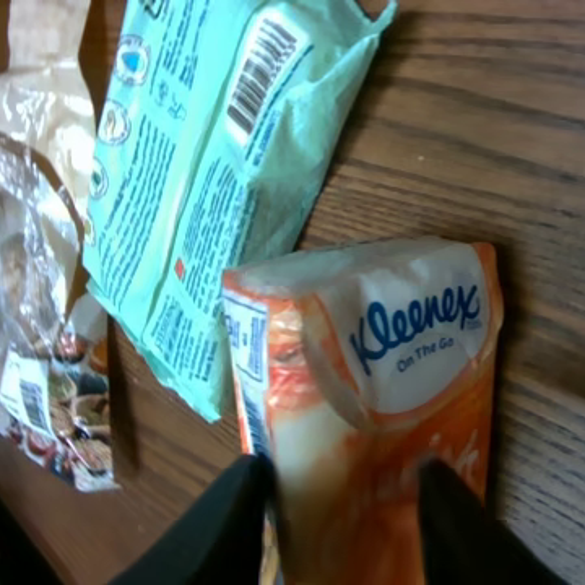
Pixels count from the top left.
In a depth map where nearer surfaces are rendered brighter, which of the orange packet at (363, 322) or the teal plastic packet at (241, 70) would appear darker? the teal plastic packet
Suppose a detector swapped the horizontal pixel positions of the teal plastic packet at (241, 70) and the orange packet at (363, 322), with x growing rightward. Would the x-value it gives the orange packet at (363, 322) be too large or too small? too small
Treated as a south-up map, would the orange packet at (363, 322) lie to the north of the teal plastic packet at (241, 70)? yes
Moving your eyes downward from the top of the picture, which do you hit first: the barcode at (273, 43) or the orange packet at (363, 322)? the barcode
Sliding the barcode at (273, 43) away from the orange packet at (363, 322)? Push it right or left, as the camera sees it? left
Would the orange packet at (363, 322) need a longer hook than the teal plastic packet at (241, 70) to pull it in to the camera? no
